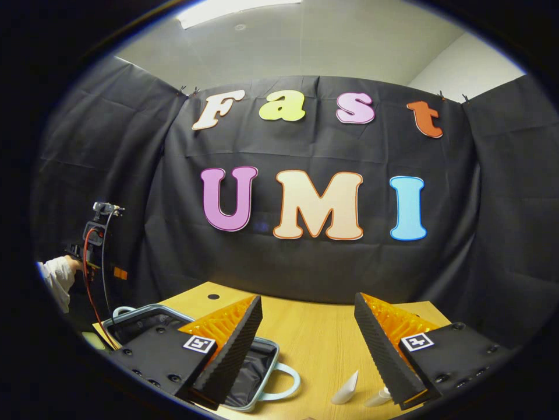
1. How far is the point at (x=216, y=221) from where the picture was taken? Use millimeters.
About 873 mm.
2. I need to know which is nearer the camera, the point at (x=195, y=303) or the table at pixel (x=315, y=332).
The table at pixel (x=315, y=332).
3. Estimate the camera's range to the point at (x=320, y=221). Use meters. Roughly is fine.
About 0.77 m.
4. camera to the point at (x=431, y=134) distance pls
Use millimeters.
About 682 mm.
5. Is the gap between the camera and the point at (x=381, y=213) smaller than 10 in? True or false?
False.
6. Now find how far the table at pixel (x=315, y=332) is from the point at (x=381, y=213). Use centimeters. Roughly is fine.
About 62 cm.
